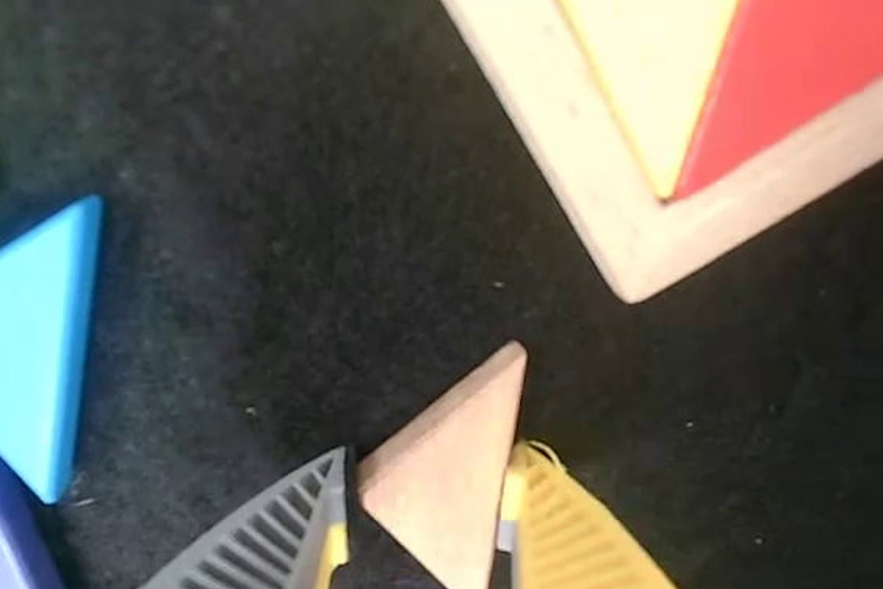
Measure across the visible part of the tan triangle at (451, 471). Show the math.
True size ≈ 2.2 cm
Edges: (366, 457), (503, 481)
Apparent size = sqrt((503 - 366)^2 + (481 - 457)^2) = 139 px
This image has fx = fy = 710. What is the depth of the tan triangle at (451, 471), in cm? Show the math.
Distance from the camera = focal length * true size / apparent size = 710 * 2.2 / 139 = 11.2 cm
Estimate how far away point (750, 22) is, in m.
0.082
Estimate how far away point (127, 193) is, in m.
0.097
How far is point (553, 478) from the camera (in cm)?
11.1
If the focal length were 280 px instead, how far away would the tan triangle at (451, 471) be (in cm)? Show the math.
Distance from the camera = focal length * true size / apparent size = 280 * 2.2 / 139 = 4.4 cm
